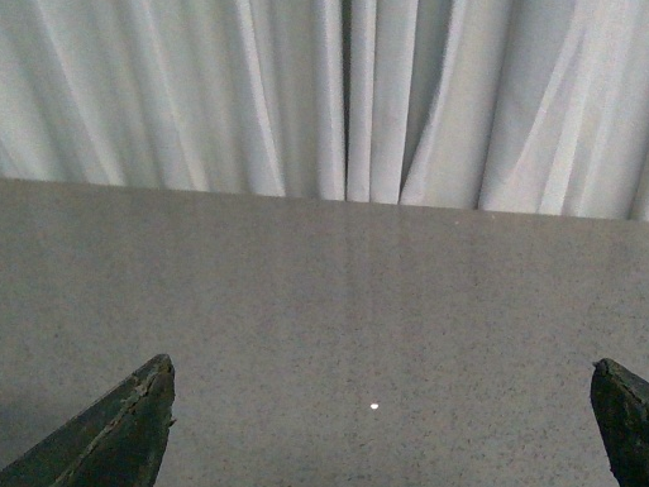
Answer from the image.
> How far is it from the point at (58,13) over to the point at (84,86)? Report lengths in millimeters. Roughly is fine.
93 mm
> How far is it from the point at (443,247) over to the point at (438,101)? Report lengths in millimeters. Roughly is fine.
168 mm
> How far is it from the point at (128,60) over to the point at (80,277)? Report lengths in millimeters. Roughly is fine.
314 mm
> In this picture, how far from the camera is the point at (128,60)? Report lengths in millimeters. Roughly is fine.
695 mm
